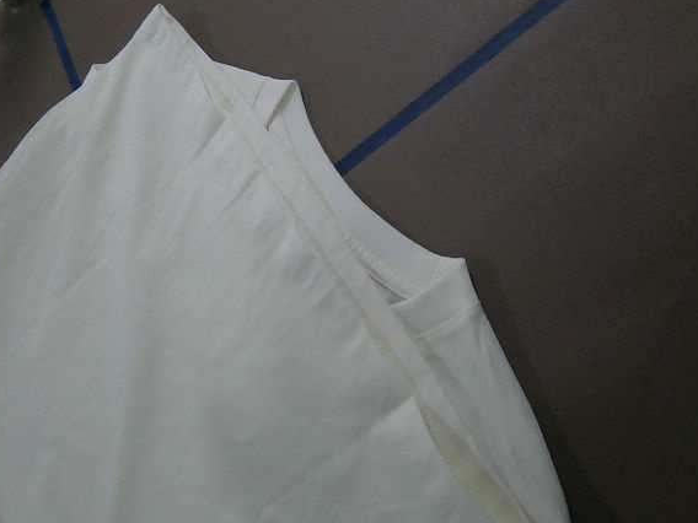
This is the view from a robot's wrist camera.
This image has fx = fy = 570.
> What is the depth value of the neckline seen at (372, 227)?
316 millimeters
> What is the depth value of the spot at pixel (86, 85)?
460 millimeters
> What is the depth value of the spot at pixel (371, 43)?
345 millimeters
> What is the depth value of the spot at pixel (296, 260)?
329 millimeters
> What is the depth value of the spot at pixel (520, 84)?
298 millimeters
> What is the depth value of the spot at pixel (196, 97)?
402 millimeters
